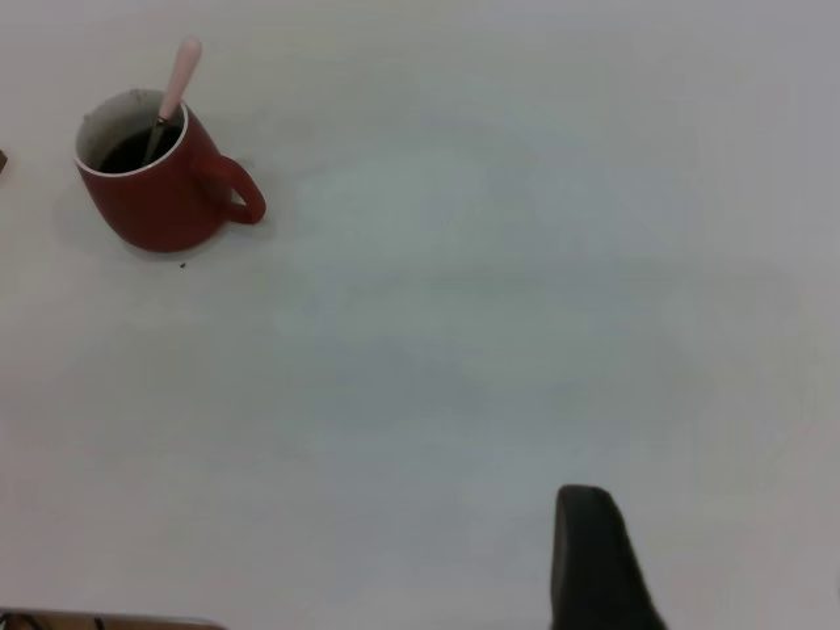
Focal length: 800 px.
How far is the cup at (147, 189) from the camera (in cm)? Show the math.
Actual size ≈ 9.6 cm
Opposite edges: (109, 224), (208, 136)
Size in the image = sqrt((208 - 109)^2 + (224 - 136)^2) = 132 px
Depth = focal length * actual size / size in the image = 800 * 9.6 / 132 = 58.2 cm
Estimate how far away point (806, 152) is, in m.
0.594
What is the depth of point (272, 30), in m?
0.700
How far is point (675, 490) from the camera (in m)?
0.476
